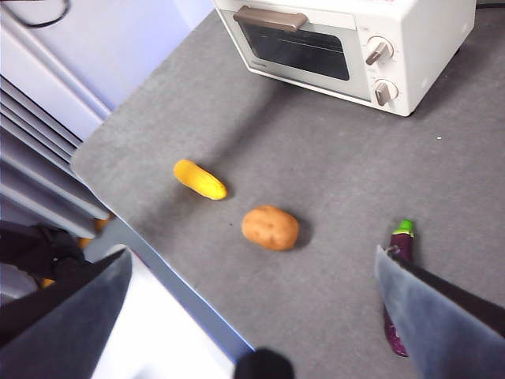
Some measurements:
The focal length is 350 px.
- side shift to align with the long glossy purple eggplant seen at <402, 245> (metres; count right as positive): +0.181
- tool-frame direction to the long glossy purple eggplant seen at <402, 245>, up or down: down
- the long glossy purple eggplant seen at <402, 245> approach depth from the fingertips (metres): 0.277
